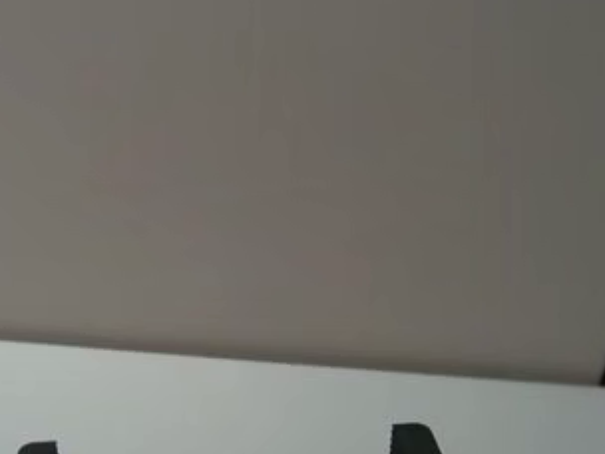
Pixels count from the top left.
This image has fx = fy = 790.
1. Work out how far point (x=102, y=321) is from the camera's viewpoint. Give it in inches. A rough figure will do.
18 inches.
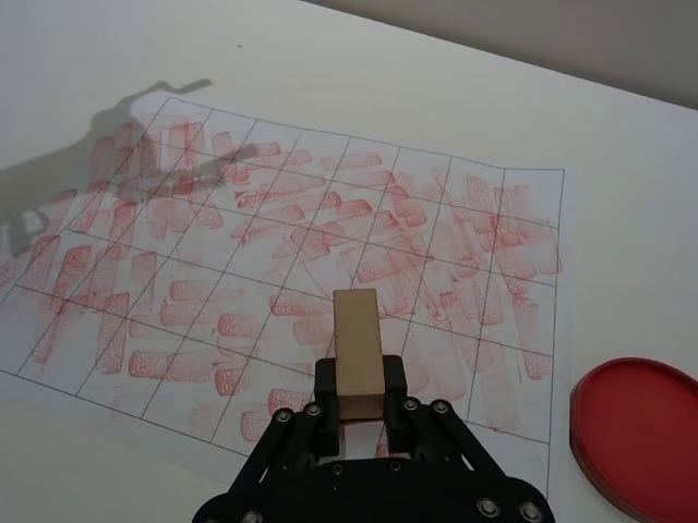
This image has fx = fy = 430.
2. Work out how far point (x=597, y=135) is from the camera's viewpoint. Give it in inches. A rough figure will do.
11 inches.
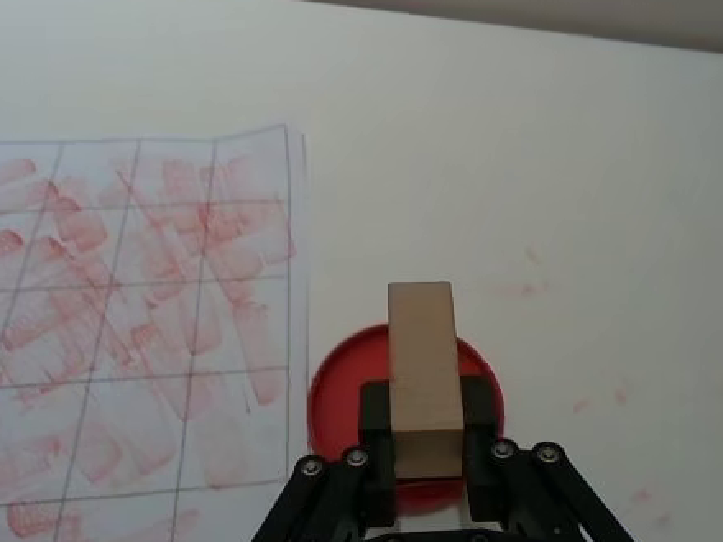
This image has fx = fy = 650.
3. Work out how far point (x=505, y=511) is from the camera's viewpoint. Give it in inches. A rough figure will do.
6 inches.
